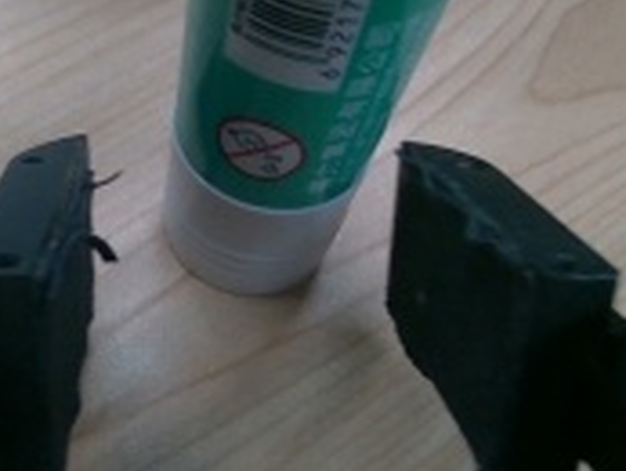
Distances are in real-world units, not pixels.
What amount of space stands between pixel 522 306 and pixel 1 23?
101 mm

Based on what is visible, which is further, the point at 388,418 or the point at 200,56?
the point at 388,418

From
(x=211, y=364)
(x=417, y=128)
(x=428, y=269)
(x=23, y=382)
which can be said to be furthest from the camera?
(x=417, y=128)

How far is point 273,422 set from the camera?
106 millimetres

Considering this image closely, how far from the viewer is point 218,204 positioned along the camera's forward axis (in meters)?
0.095

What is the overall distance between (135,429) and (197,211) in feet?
0.097

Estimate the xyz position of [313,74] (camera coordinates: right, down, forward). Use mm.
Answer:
(0, -15, 74)

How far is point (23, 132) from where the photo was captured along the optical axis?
0.118 meters

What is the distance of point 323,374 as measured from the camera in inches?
4.35

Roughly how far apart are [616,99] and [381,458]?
79 mm

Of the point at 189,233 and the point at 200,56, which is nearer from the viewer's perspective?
the point at 200,56

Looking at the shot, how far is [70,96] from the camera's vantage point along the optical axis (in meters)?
0.123

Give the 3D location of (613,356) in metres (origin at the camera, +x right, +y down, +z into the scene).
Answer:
(0.024, 0.010, 0.070)

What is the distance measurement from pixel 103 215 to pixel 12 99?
0.027 metres

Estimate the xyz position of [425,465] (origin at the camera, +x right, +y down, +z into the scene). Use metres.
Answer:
(0.014, 0.030, 0.108)

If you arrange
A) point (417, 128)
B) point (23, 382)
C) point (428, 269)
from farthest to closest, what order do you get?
point (417, 128)
point (428, 269)
point (23, 382)

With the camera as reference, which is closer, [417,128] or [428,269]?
[428,269]

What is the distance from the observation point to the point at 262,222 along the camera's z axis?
95 mm

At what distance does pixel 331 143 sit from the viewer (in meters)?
0.082

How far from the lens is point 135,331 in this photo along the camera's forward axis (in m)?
0.107

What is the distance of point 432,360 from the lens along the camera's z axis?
0.292 feet

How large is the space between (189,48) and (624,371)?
4.8 centimetres
